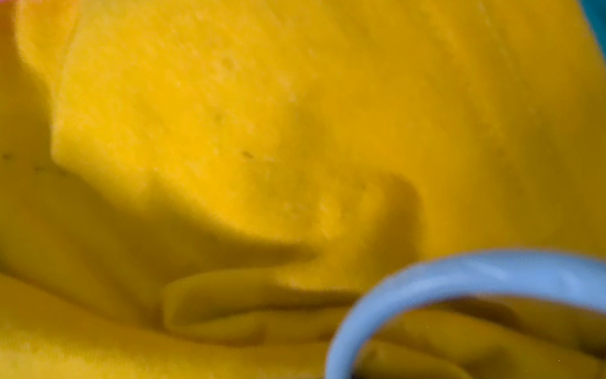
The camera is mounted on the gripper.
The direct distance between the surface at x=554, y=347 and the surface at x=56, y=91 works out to 11.7 cm.
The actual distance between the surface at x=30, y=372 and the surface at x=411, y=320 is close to 7.3 cm.
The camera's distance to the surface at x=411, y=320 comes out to 8.3 cm.
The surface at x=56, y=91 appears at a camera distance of 10.9 cm.
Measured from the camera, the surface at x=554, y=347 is 8.2 cm away.
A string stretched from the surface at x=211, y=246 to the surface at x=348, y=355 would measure 3.4 cm.
